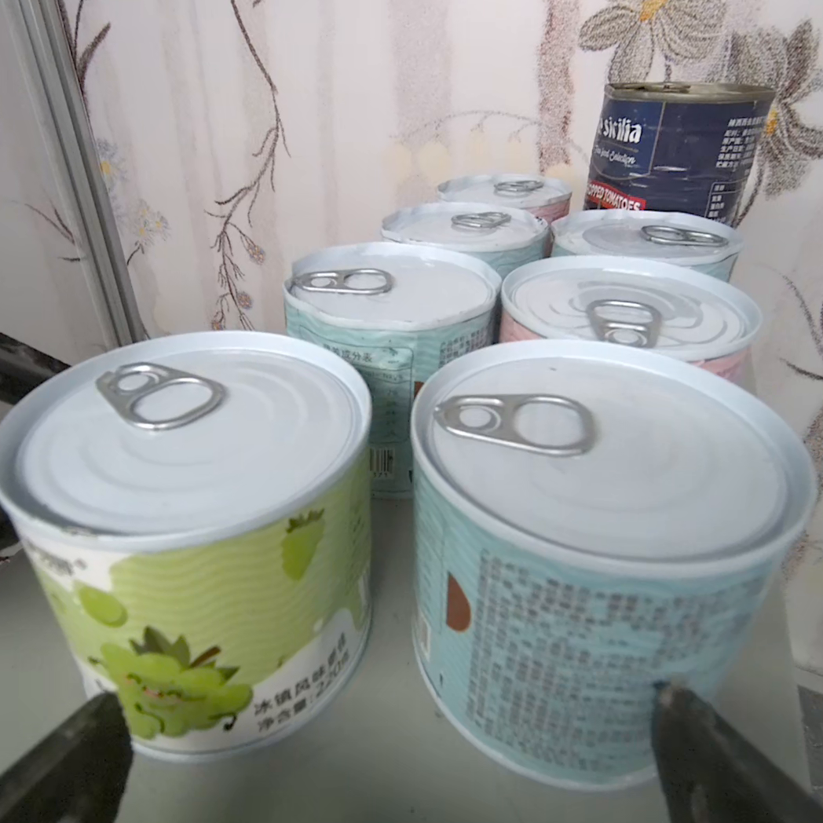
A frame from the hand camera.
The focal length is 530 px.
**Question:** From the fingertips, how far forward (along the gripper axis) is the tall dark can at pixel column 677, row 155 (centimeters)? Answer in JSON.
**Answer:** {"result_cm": 19.9}

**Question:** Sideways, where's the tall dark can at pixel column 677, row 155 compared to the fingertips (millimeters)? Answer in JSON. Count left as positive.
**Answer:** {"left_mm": -131}

